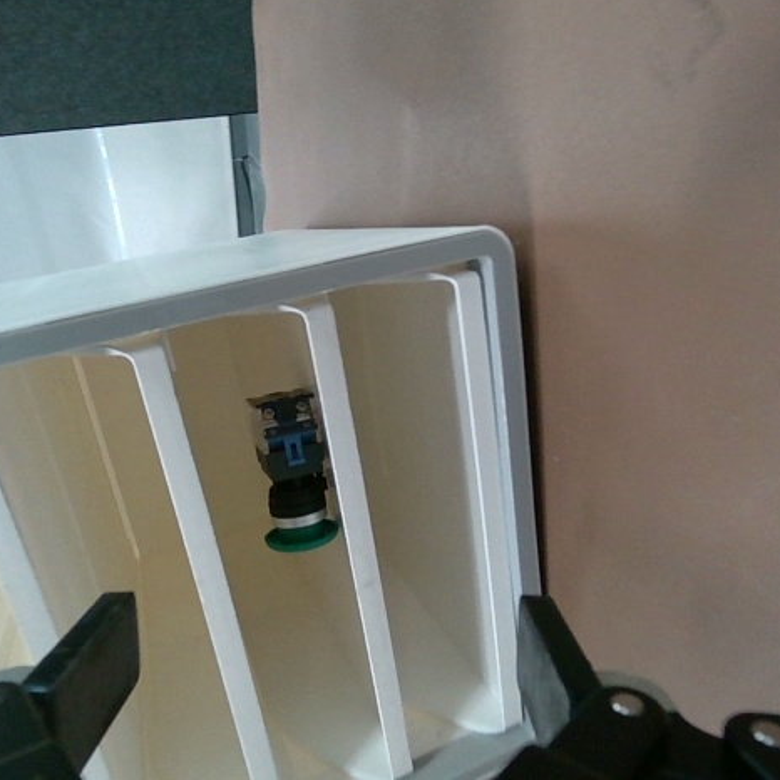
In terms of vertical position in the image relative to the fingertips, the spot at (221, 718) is further down.
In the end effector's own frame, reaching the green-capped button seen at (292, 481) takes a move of 1 inch to the left, 0 inches up and 6 inches forward.
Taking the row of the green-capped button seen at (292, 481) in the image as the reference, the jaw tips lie below it.
